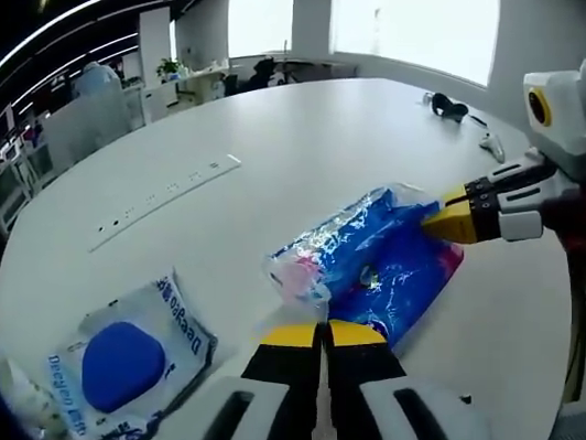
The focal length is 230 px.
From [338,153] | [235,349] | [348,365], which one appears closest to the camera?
[348,365]

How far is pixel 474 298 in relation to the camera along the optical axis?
17.8 cm

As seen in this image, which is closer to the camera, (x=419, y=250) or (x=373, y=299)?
(x=373, y=299)

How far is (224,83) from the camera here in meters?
2.05

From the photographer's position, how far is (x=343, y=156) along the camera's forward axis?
1.318 ft

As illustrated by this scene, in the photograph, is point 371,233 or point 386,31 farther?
point 386,31

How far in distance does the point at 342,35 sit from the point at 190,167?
260.7 centimetres

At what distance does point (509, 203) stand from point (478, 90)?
213.0cm

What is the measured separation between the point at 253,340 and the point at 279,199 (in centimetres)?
18.8

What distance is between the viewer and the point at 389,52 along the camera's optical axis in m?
1.73

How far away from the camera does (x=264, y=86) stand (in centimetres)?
216.9

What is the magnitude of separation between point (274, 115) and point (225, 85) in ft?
6.38

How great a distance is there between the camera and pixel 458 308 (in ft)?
0.57

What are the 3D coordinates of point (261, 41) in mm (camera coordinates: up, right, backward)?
(2739, -558, -2806)

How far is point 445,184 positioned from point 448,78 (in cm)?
193.9

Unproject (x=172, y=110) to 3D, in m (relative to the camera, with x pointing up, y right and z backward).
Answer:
(2.156, -2.456, -3.850)

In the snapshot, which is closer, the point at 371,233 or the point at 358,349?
the point at 358,349

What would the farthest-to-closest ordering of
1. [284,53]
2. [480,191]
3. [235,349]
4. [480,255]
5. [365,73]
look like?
[284,53], [365,73], [480,255], [235,349], [480,191]

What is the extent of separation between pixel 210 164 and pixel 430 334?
1.338 ft

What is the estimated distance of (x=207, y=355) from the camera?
0.472ft

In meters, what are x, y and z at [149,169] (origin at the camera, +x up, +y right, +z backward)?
(0.104, -0.301, -0.410)

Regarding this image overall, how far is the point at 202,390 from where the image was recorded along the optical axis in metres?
0.14

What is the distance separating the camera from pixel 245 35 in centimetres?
294.5
